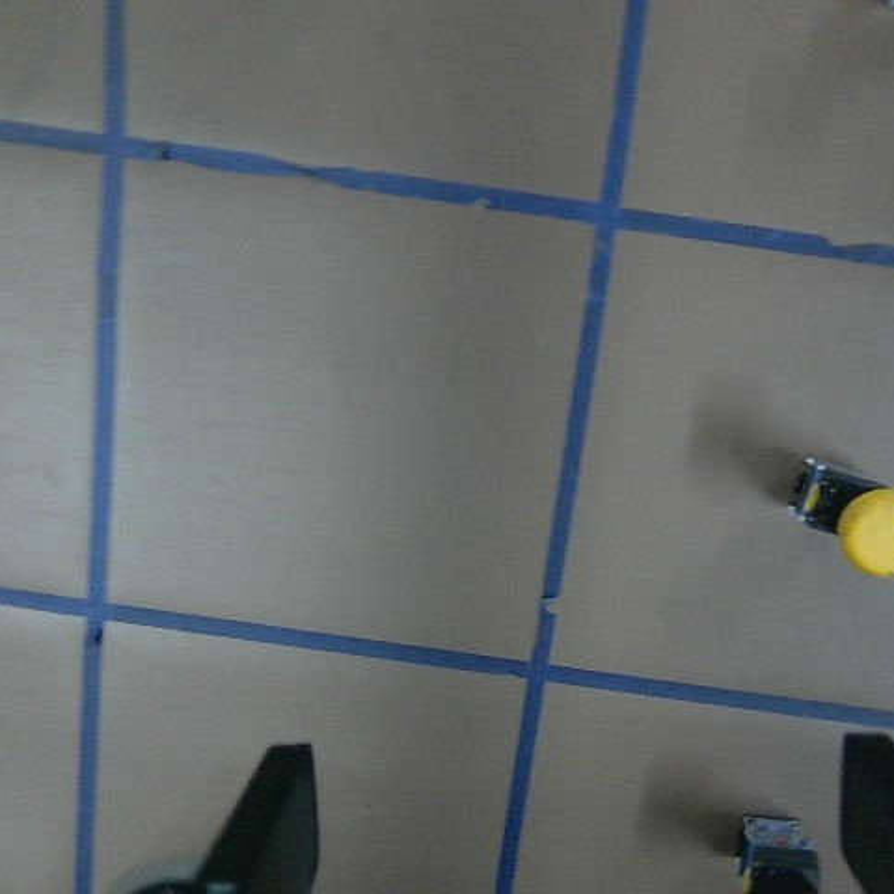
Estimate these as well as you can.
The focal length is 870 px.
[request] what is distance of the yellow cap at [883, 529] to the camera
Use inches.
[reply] 14.5 in
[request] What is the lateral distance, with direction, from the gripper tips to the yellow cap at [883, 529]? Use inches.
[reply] right: 5.8 in
